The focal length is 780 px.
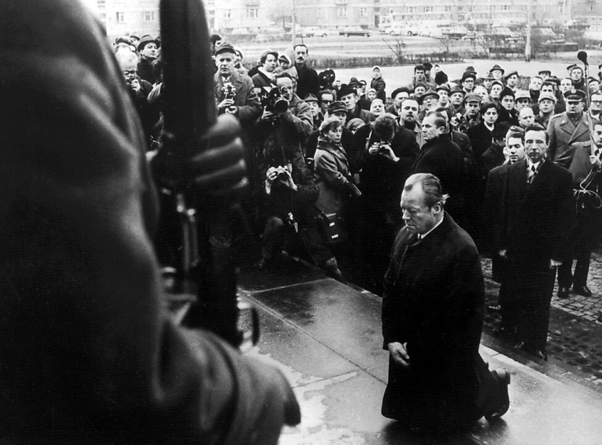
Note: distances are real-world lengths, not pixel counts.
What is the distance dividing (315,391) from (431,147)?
2667 millimetres

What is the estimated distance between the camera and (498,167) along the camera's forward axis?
6406mm

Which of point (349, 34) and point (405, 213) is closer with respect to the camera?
point (405, 213)

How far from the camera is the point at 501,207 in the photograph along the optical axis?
6.10 m

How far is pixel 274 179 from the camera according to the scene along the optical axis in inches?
246

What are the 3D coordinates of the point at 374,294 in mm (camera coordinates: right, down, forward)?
(573, 565, 6105)

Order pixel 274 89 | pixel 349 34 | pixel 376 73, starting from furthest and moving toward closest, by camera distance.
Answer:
pixel 376 73
pixel 274 89
pixel 349 34

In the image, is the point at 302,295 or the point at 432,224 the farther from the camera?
the point at 302,295

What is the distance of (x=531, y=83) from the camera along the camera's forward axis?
33.6 ft

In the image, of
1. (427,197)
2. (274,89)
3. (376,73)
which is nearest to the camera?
(427,197)

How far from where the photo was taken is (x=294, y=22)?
10.7ft

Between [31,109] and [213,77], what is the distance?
26cm

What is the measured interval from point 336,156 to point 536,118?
320 centimetres

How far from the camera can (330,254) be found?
6.87 metres

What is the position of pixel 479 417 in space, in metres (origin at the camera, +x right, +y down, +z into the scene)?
(0.90, 0.99, 3.95)

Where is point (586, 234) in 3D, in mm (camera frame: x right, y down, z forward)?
(2638, 112, 7203)

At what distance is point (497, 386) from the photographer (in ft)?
13.0

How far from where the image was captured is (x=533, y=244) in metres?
5.85

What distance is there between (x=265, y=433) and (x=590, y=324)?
5984mm

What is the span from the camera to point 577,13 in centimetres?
860

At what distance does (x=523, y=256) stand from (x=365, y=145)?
2.12 metres

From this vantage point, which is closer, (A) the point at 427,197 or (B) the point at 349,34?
(A) the point at 427,197

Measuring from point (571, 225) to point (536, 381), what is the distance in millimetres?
1774
